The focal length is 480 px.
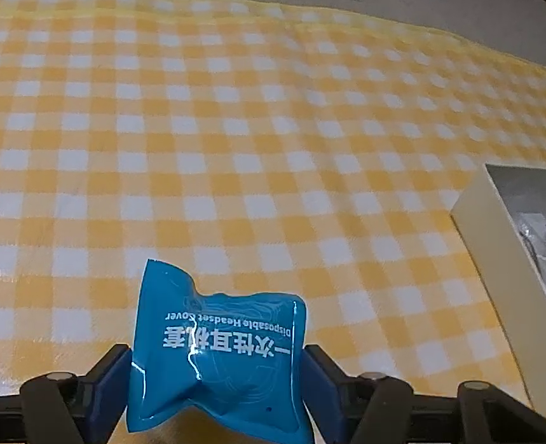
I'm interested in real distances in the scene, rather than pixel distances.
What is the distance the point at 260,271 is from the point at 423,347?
11.1 cm

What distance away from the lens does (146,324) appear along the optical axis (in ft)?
0.46

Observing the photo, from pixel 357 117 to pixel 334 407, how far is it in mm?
340

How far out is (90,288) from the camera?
24.4cm

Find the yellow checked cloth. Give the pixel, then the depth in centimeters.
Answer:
(91, 137), 31.5 centimeters

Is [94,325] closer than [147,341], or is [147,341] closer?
[147,341]

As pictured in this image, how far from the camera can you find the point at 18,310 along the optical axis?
0.732 ft

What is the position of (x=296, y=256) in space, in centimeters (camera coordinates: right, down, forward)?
(1.5, 2.2, 29.6)

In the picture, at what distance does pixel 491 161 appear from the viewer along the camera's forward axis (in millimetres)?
423

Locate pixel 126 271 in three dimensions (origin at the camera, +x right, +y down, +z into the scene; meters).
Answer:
(-0.082, 0.028, 0.256)

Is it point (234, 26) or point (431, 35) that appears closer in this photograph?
point (234, 26)

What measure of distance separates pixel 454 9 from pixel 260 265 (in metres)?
0.63

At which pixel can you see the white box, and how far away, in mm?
[482,220], 316 mm

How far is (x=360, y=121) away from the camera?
1.343ft

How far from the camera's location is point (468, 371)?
10.73 inches

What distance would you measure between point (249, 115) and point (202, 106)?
0.125 ft

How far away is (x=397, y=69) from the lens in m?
0.49

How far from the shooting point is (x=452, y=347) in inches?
11.04

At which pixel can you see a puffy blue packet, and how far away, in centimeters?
(218, 353), 13.4 centimeters
